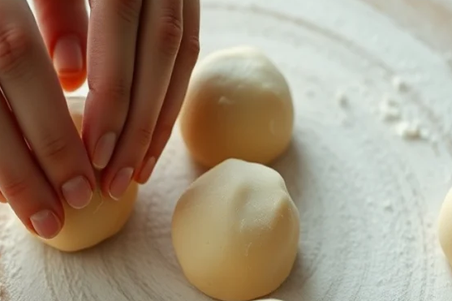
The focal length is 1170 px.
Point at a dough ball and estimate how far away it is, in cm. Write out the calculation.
Pixel: (96, 211)
Opposite edges: (83, 98), (92, 246)
Size in the image = √((92 - 83)² + (246 - 98)²) = 148 px
Real size ≈ 4.9 cm
Depth = focal length · real size / size in the image = 1170 · 4.9 / 148 = 38.7 cm
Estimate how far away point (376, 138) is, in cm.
43.5
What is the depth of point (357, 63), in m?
0.46
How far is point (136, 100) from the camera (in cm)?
35.9
